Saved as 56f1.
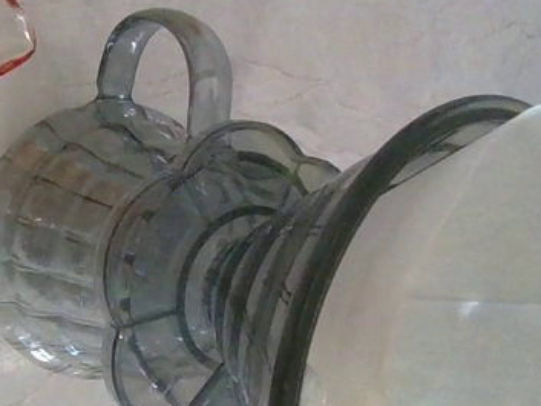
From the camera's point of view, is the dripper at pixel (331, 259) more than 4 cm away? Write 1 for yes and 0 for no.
1
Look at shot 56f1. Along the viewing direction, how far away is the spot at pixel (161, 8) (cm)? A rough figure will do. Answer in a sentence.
The spot at pixel (161, 8) sits about 24 cm away.
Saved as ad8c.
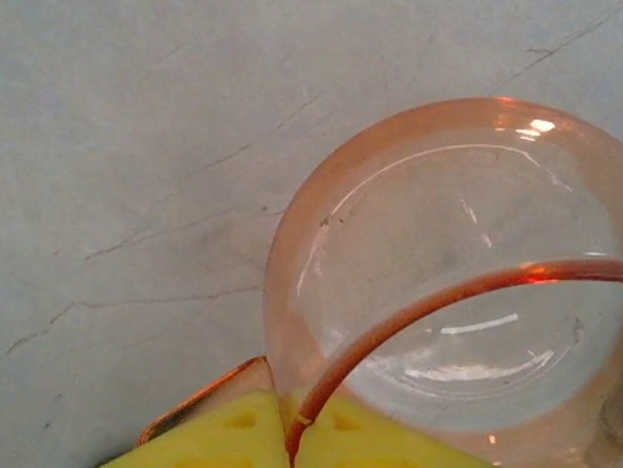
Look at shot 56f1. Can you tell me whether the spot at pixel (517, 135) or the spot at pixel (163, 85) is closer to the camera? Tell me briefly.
Closer: the spot at pixel (517, 135)
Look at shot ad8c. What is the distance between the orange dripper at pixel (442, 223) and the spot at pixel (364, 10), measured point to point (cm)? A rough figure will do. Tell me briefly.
Close to 7 cm.
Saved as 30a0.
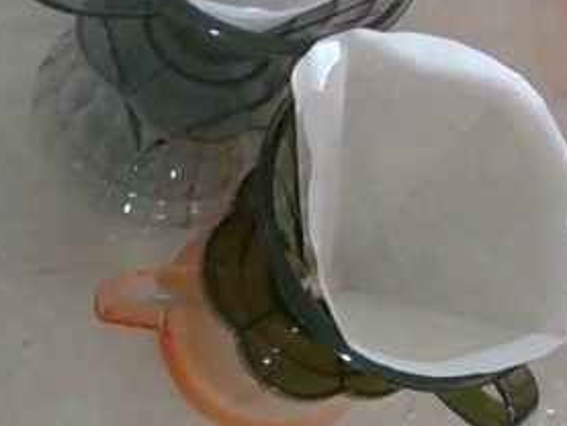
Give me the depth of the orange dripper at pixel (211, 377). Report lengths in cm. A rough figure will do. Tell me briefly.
35 cm or so.
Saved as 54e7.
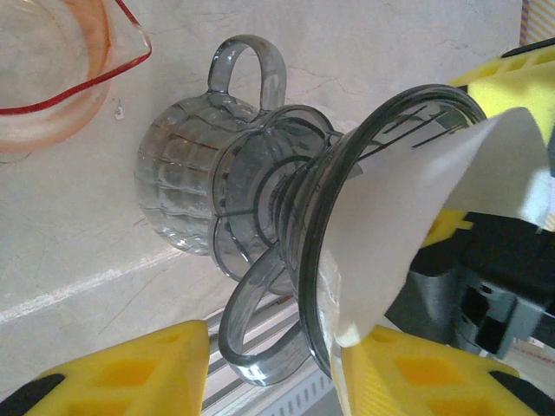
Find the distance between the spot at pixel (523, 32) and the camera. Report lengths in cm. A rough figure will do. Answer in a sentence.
The spot at pixel (523, 32) sits about 52 cm away.
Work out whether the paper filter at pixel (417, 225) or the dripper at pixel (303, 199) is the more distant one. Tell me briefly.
Probably the dripper.
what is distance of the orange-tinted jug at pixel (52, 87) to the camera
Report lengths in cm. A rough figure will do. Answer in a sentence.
The depth is 19 cm.
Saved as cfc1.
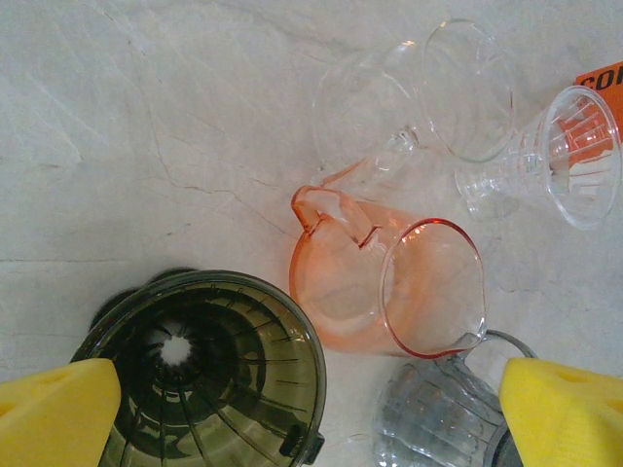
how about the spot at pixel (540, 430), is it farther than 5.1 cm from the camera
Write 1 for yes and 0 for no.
1
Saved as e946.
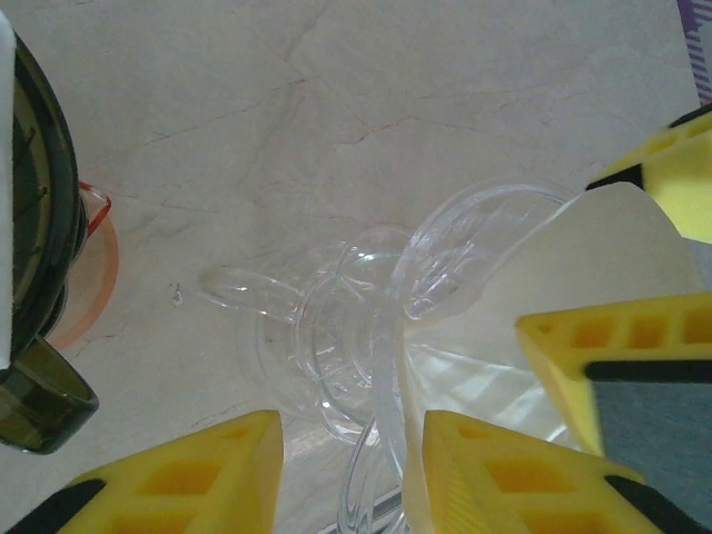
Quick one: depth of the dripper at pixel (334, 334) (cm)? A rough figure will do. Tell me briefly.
Looks like 28 cm.
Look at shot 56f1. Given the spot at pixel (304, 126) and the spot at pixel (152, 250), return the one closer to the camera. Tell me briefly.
the spot at pixel (152, 250)
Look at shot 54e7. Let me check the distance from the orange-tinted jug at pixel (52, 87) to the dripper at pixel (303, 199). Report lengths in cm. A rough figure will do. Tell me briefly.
Around 17 cm, point to point.
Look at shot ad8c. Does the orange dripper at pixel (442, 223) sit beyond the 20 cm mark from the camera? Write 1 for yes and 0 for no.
0
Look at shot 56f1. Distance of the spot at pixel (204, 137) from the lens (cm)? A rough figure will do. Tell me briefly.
Maybe 17 cm.
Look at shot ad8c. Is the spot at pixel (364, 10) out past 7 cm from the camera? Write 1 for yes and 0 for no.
1
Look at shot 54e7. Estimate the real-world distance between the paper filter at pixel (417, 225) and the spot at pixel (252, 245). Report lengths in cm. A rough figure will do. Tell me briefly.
Around 9 cm, point to point.
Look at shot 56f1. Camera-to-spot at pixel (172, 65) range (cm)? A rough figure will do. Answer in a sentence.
The depth is 27 cm.
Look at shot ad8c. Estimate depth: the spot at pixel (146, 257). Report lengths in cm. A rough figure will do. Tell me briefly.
18 cm from the camera.
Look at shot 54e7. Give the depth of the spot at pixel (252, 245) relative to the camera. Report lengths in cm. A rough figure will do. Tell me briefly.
16 cm, roughly.
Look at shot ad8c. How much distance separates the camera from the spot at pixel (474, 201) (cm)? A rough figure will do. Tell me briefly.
Roughly 17 cm.
